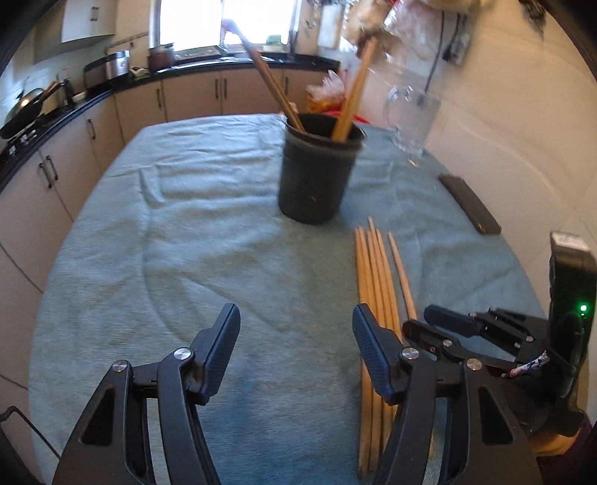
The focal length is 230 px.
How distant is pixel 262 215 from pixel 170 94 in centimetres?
137.1

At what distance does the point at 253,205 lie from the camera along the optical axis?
0.260 meters

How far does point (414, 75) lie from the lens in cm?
55.6

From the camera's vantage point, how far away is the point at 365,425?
0.124 m

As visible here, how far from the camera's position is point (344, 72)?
1.032 m

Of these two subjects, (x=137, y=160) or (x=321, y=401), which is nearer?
(x=321, y=401)

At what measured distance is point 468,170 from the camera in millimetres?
468

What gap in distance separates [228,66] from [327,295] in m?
1.398

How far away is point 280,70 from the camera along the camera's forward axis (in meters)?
1.055

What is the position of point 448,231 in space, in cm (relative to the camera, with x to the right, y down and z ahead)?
(22.2, -2.5, 28.4)

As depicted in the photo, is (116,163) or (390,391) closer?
(390,391)

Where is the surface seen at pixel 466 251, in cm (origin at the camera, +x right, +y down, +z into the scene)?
(24.2, 0.4, 26.2)

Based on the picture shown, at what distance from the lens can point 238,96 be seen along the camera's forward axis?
113.7 centimetres

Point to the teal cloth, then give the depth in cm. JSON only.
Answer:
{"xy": [186, 224], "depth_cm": 22.7}

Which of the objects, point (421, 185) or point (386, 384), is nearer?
point (386, 384)

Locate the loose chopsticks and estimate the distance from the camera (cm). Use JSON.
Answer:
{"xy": [373, 275], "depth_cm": 21.1}

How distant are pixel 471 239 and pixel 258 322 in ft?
1.080

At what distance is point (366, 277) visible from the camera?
0.685 feet

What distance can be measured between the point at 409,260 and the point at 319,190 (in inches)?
4.99
